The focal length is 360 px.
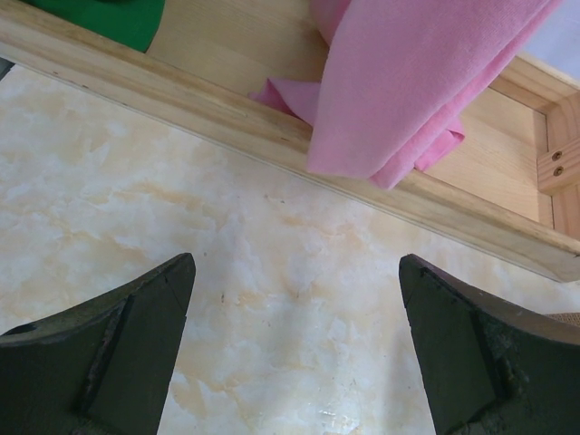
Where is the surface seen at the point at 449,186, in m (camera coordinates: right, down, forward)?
(0.125, -0.026, 0.284)

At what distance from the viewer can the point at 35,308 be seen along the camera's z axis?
8.55 inches

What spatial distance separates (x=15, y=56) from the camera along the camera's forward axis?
26.6 centimetres

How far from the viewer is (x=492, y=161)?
380mm

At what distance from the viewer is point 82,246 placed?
23.8 centimetres

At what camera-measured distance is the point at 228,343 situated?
0.791 feet

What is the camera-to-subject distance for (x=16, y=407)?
6.3 centimetres

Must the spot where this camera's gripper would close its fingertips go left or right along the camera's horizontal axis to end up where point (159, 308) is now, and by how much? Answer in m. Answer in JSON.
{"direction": "left", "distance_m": 0.046}

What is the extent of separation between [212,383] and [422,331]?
0.532 feet

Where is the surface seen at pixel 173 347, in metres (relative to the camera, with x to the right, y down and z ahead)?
(-0.045, 0.048, 0.129)

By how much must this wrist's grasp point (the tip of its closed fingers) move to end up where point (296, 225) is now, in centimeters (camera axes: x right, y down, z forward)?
(0.1, -1.3, 14.1)

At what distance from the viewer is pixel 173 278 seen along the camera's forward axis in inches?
5.11

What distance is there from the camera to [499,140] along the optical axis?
0.396 metres

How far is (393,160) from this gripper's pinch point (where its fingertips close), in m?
0.080

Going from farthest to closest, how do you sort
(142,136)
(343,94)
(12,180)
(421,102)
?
(142,136), (12,180), (343,94), (421,102)

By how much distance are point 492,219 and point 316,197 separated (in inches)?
5.75

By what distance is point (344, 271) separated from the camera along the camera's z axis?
287 millimetres

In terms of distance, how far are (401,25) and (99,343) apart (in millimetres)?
146

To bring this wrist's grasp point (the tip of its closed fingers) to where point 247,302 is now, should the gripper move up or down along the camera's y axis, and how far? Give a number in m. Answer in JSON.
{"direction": "down", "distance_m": 0.042}

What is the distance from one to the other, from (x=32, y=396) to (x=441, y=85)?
151mm

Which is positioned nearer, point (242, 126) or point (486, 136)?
point (242, 126)

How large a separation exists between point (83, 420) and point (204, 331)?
0.164 meters

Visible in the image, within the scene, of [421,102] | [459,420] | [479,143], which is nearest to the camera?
[459,420]

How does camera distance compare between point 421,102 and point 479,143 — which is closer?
point 421,102

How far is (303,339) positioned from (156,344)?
0.158m

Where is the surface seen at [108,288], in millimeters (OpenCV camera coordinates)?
(-124, 47, 233)

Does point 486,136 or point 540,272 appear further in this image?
point 486,136
